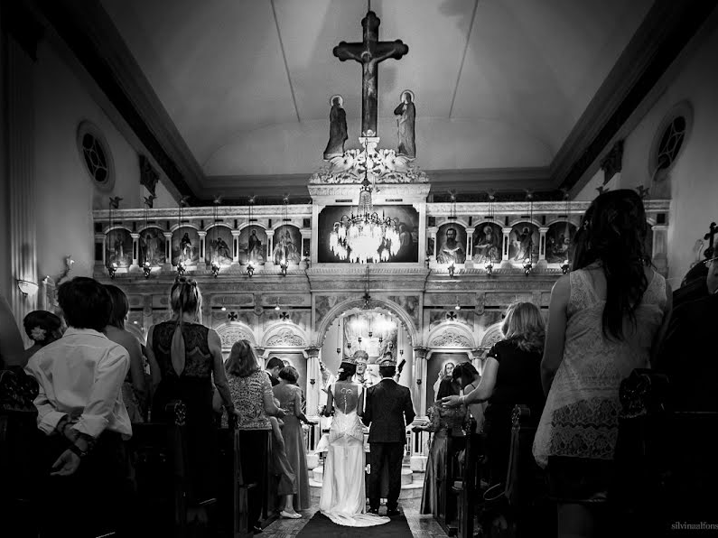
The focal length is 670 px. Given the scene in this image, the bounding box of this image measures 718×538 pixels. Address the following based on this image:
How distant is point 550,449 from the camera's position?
260 centimetres

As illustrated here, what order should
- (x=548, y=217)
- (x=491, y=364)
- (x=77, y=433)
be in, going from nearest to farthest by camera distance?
(x=77, y=433)
(x=491, y=364)
(x=548, y=217)

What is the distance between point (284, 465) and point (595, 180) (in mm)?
10706

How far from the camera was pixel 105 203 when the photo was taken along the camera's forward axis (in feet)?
44.5

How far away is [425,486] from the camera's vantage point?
842 cm

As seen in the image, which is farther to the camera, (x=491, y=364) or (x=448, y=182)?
(x=448, y=182)

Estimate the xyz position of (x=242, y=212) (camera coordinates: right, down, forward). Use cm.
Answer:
(-236, -114, 1345)

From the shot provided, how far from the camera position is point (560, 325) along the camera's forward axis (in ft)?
8.96

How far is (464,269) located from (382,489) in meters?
5.56

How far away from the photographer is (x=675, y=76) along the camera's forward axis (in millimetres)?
11356

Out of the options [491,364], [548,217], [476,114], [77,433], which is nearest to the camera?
[77,433]

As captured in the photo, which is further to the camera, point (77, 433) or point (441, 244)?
point (441, 244)

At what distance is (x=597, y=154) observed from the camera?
15.1m

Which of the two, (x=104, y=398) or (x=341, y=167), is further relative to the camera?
(x=341, y=167)

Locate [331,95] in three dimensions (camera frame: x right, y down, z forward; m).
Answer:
(-0.72, -4.48, 17.17)

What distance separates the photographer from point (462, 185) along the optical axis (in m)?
18.2

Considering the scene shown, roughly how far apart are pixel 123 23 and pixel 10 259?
5.26m

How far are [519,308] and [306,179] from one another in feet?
46.6

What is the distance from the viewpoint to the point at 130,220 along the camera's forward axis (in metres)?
13.3

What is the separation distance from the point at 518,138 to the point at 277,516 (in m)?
13.2

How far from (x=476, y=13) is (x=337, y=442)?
9.51 metres

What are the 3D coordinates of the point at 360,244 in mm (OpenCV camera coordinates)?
(30, -438, 11778)

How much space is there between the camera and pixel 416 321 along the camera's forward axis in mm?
13142
